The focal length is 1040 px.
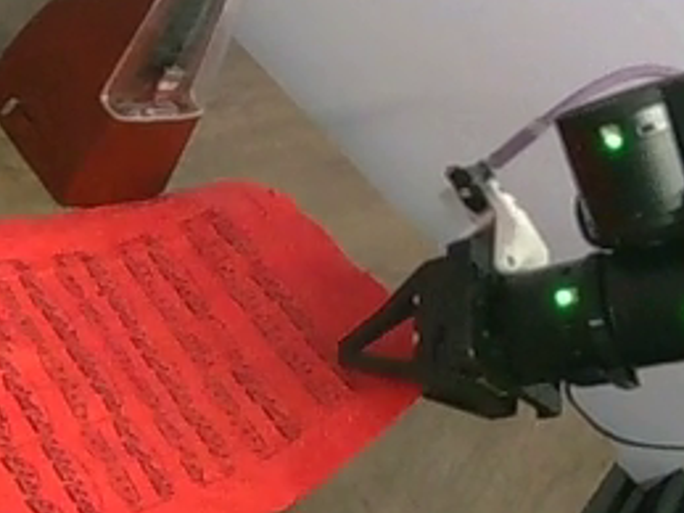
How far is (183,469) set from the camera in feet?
1.679

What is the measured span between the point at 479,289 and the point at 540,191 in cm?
36.4

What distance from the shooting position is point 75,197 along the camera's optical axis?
596mm

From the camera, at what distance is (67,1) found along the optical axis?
0.580 meters

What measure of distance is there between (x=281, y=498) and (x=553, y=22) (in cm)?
46.2

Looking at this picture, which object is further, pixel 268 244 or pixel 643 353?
pixel 268 244

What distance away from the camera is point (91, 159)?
583 millimetres

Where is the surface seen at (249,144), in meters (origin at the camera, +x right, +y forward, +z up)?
(-0.071, 0.785, 0.085)

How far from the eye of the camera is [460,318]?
19.70 inches

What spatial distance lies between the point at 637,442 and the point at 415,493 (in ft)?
1.015

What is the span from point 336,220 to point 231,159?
0.308 feet

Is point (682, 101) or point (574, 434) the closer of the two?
point (682, 101)

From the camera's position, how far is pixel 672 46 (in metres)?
0.785

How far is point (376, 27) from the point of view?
893mm

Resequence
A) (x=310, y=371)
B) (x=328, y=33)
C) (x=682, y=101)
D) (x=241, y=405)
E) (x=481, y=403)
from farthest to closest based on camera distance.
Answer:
(x=328, y=33)
(x=310, y=371)
(x=241, y=405)
(x=481, y=403)
(x=682, y=101)

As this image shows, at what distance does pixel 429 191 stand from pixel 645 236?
0.447 metres

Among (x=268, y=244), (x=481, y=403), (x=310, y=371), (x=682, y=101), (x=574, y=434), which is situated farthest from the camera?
(x=574, y=434)

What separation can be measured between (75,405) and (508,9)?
1.670ft

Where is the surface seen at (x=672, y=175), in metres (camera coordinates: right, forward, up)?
(0.139, 0.447, 0.034)

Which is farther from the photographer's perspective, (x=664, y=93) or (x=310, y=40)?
(x=310, y=40)

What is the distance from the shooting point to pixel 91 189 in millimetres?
601

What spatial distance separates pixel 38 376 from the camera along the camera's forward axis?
49.1 cm

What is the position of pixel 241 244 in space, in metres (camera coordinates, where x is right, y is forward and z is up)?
(-0.066, 0.674, 0.008)
